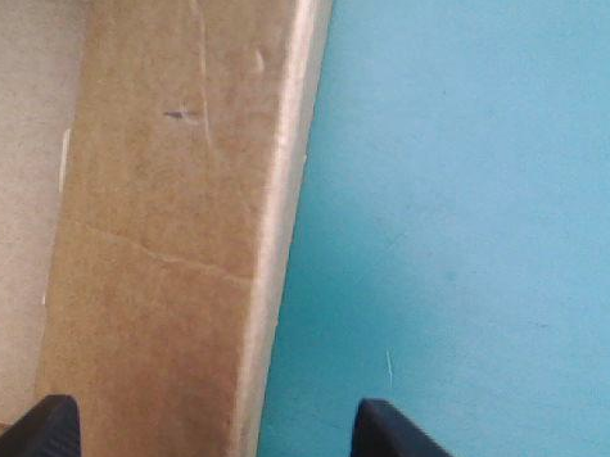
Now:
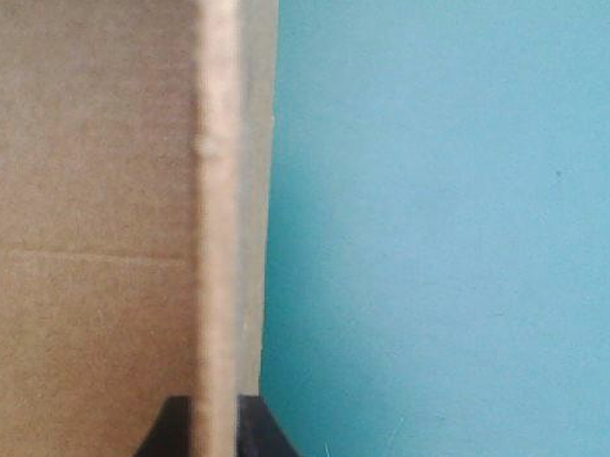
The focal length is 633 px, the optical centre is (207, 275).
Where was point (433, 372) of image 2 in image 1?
[523, 266]
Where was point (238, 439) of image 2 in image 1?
on the gripper
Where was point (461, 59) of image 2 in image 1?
out of view
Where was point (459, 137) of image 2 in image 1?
out of view
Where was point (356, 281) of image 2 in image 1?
[433, 143]
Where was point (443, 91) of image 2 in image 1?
out of view
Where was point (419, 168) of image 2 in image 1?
out of view
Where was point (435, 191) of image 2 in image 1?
[557, 19]
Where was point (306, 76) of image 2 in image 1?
out of view
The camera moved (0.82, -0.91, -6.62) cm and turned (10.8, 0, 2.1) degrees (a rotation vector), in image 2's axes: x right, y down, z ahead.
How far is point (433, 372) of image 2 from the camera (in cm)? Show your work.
Match in image 1: (523, 266)
Lens distortion: small
Corrected for the turn = (523, 266) rotated by (-10.8, 0, -2.1) degrees = (529, 375)
Disparity in x = 529 − 433 = 96 px
Pixels from centre = 529 − 207 = 322 px
Depth = (focal length × move right − pixels from centre × move ahead) ÷ disparity = (633 × 0.82 − 322 × (-6.62)) ÷ 96 = (519.06 − (-2131.64)) ÷ 96 = 2650.7 ÷ 96 = 27.6 cm
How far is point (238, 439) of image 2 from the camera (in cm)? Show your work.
Match in image 1: it moves with the camera, so can't triangulate
Depth ≈ 10.0 cm
